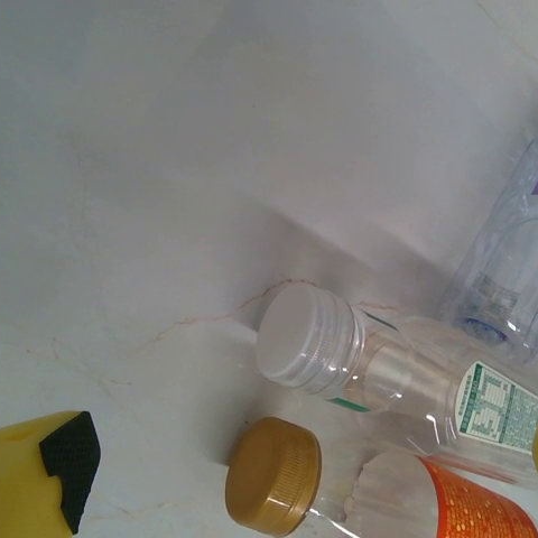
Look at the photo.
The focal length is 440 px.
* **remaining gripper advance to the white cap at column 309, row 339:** 2 in
